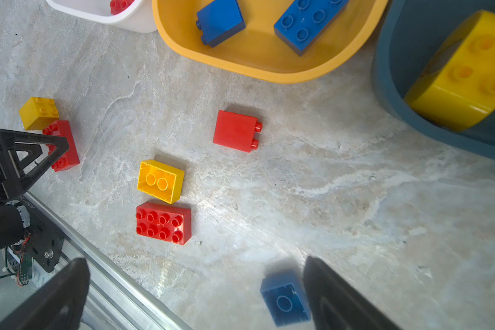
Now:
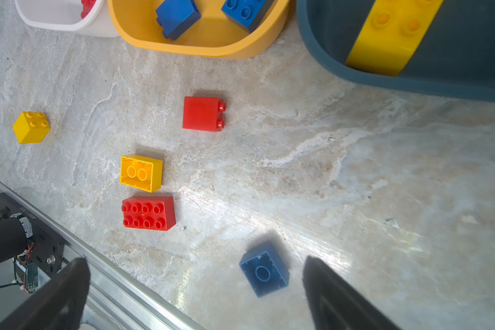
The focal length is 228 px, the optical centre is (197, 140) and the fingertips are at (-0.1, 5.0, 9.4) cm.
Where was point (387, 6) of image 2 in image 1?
[471, 60]
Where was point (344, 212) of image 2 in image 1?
[375, 253]
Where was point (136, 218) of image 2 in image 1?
[150, 227]
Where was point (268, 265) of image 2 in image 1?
[291, 296]
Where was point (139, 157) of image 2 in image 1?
[160, 164]
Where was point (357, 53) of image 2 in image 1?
[427, 100]
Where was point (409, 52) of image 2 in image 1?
[486, 111]
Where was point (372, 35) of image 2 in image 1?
[448, 86]
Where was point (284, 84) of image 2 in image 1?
[329, 113]
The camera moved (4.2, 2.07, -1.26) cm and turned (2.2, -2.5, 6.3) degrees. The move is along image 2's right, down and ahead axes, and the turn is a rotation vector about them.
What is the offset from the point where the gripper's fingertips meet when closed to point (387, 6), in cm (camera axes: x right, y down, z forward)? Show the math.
Same point in image 1: (471, 60)
Lens distortion: small
Without the rotation = (471, 60) rotated by (-2.2, 2.5, -6.3) degrees = (481, 35)
Disparity in x = 481 - 387 = 94 px
Pixels from centre = 481 - 197 = 284 px
Depth = (focal length * move right - pixels from centre * move ahead) / disparity = (228 * 4.2 - 284 * (-1.26)) / 94 = (957.6 - (-357.84)) / 94 = 1315.44 / 94 = 14.0 cm
Right of the camera ~ 11.8 cm
Down from the camera ~ -7.7 cm
Offset = (right, down, depth) - fingertips = (11.8, -7.7, 14.0) - (-0.1, 5.0, 9.4) = (11.9, -12.7, 4.6) cm
Between the fingers? no
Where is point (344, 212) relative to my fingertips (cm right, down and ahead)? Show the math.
Same point in image 1: (375, 253)
Lens distortion: small
Without the rotation = (375, 253) rotated by (-2.2, 2.5, -6.3) degrees = (408, 247)
Disparity in x = 408 - 344 = 64 px
Pixels from centre = 408 - 197 = 211 px
Depth = (focal length * move right - pixels from centre * move ahead) / disparity = (228 * 4.2 - 211 * (-1.26)) / 64 = (957.6 - (-265.86)) / 64 = 1223.46 / 64 = 19.1 cm
Right of the camera ~ 12.4 cm
Down from the camera ~ 5.7 cm
Offset = (right, down, depth) - fingertips = (12.4, 5.7, 19.1) - (-0.1, 5.0, 9.4) = (12.5, 0.7, 9.7) cm
Between the fingers? no
